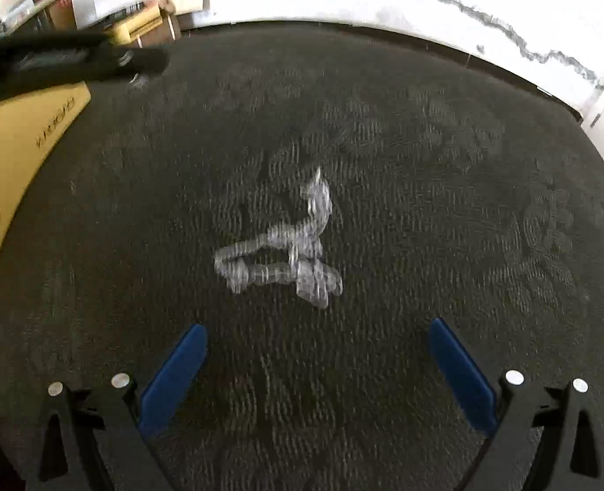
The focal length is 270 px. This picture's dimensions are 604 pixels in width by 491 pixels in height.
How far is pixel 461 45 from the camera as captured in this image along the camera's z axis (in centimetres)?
89.9

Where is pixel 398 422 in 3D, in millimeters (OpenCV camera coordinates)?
(41, 78, 95)

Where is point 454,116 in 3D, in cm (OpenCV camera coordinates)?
(12.3, -10.6, 17.8)

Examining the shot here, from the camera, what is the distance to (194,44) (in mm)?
266

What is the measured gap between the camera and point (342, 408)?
3.95 inches

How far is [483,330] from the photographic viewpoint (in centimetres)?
10.9

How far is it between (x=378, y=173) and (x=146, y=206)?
0.15 metres

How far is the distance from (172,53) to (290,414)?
39.9cm

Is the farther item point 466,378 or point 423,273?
point 423,273

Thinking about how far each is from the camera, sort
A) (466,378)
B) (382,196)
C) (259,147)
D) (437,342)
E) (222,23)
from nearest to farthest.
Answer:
(466,378) → (437,342) → (382,196) → (259,147) → (222,23)

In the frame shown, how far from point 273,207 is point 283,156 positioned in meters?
0.04

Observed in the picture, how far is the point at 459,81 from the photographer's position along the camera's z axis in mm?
206

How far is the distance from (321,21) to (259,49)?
1.27 m

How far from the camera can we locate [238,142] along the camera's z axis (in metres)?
0.17

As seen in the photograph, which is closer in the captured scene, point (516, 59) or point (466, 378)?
point (466, 378)

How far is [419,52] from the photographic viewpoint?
0.761ft

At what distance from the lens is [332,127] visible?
0.17m

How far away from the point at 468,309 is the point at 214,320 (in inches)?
4.90

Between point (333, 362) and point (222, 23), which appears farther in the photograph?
point (222, 23)

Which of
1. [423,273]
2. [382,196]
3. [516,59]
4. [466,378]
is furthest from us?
[516,59]

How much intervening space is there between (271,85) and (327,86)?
0.05m

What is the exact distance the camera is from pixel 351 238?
13.5 centimetres

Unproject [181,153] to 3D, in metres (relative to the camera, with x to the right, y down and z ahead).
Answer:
(-0.085, -0.064, 0.169)
